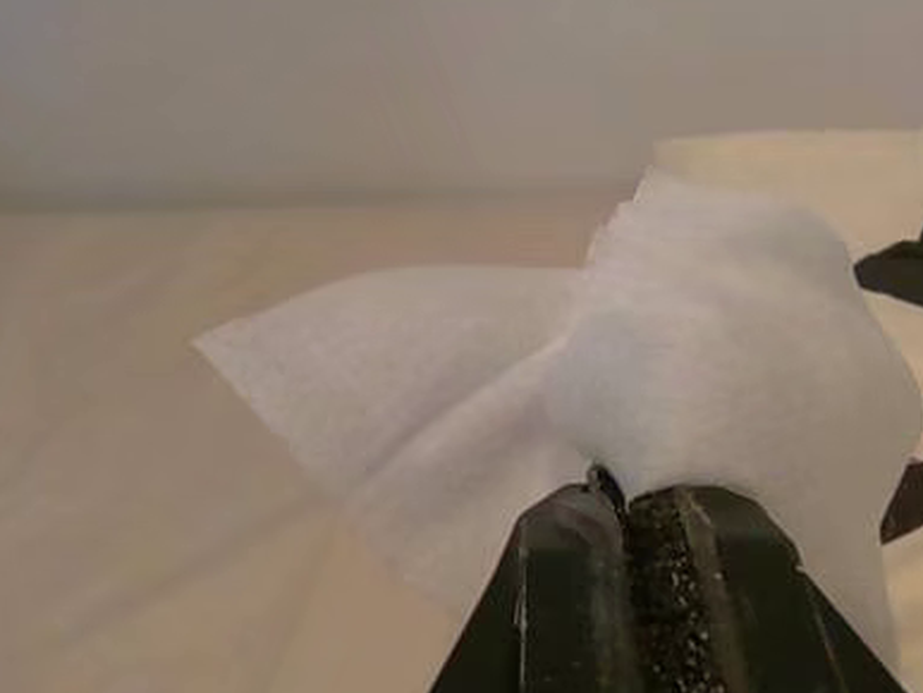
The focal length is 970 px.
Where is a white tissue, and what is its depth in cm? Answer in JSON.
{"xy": [713, 350], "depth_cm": 10.9}
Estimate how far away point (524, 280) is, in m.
0.136
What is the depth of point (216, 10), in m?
0.841
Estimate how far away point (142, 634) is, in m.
0.575
